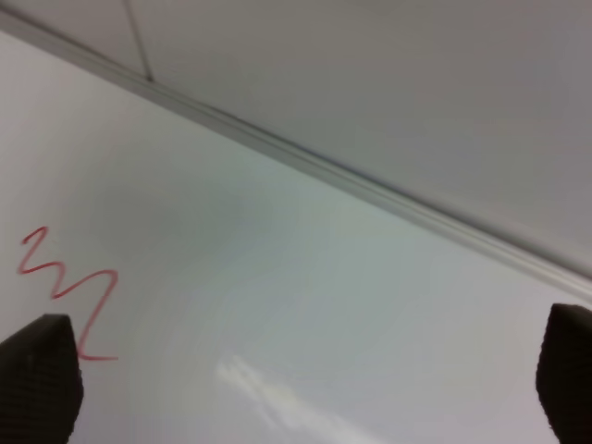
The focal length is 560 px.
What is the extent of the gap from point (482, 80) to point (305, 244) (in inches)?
7.59

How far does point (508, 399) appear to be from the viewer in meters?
0.399

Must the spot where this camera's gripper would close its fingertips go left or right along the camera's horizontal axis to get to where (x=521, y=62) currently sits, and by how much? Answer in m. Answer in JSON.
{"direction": "right", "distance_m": 0.119}

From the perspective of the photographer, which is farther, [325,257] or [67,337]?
[325,257]

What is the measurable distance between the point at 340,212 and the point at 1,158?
0.295 metres

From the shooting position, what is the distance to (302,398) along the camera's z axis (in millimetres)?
406

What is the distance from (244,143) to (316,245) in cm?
11.8

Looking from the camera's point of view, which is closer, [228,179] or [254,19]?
[254,19]

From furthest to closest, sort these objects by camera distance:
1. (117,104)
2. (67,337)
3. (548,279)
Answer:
(117,104) → (548,279) → (67,337)

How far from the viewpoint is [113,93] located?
1.716ft

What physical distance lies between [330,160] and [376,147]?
62mm

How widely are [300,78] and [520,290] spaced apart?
0.764ft

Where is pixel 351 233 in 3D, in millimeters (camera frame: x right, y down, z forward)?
(45, 9, 468)

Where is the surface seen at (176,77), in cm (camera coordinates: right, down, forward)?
(-10.8, -12.9, 50.3)

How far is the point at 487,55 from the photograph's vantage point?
31.5 cm

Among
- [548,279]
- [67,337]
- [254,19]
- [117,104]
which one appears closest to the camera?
[67,337]

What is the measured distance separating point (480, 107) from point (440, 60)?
0.041 m

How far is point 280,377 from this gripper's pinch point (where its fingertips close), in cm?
30.4

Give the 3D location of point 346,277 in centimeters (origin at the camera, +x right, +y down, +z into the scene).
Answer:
(3.9, 4.3, 45.0)

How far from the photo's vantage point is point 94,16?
0.486 metres

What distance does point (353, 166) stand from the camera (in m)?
0.483

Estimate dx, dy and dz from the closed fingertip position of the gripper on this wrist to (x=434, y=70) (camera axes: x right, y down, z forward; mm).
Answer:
(80, -122, 224)

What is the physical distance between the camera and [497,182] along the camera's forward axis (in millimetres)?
406

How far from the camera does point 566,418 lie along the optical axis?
0.112 meters

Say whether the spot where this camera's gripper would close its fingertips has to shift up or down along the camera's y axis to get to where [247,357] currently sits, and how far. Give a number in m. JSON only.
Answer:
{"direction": "down", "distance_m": 0.070}

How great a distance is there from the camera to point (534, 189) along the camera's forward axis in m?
0.393
